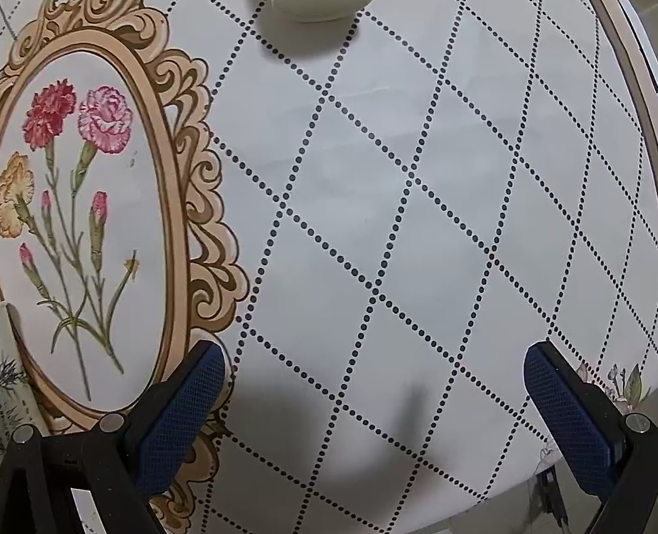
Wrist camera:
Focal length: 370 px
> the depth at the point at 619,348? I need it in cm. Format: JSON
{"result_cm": 20.0}
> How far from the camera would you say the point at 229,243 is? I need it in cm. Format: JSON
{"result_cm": 18.0}
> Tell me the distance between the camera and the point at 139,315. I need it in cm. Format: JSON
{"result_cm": 17.9}
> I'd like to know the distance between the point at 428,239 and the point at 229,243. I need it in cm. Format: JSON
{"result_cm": 10.3}
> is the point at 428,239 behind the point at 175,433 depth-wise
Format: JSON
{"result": true}
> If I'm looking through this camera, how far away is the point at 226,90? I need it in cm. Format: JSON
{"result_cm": 17.6}
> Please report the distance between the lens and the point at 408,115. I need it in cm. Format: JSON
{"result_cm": 18.2}
